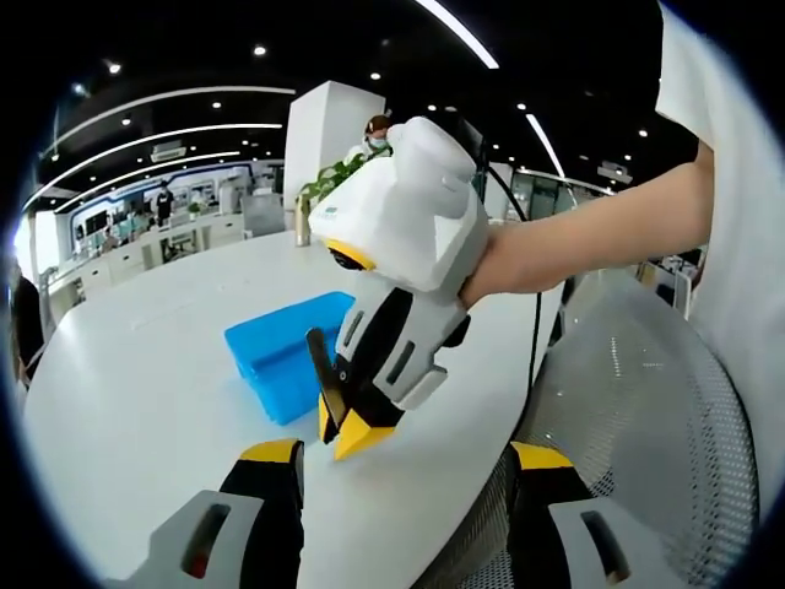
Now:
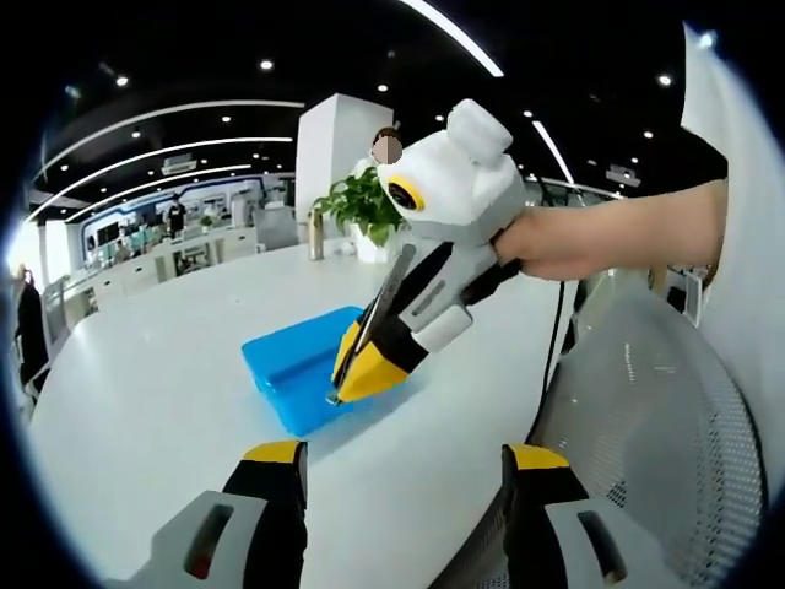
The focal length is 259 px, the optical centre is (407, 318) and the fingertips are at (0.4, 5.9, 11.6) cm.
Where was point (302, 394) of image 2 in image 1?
[285, 380]
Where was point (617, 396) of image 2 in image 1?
[605, 391]
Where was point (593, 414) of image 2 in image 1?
[580, 407]
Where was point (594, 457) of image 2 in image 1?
[583, 450]
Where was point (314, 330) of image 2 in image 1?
[298, 316]
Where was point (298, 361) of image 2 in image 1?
[282, 347]
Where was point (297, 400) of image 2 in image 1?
[280, 386]
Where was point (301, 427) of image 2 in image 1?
[284, 414]
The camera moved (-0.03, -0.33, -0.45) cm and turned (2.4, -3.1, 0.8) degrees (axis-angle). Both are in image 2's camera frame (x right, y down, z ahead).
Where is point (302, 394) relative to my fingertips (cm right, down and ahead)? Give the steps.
Same point in image 1: (285, 380)
Lens distortion: small
With the camera's turn undone = (285, 380) rotated by (-2.4, 3.1, -0.8) degrees = (301, 392)
Shift in y = 392 − 394 = -2 px, too small to triangulate
Depth ≈ 19.4 cm
Right of the camera ≈ -8.6 cm
Down from the camera ≈ 6.2 cm
From the fingertips = (right, down, depth) − fingertips = (-8.6, 6.2, 19.4) − (0.4, 5.9, 11.6) = (-9.0, 0.3, 7.8) cm
Between the fingers? no
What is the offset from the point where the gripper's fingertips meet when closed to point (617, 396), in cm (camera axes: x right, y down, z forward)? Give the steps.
Same point in image 1: (605, 391)
Lens distortion: too large to triangulate
Depth ≈ 18.5 cm
Right of the camera ≈ 20.8 cm
Down from the camera ≈ 7.7 cm
From the fingertips = (right, down, depth) − fingertips = (20.8, 7.7, 18.5) − (0.4, 5.9, 11.6) = (20.4, 1.8, 6.9) cm
Between the fingers? no
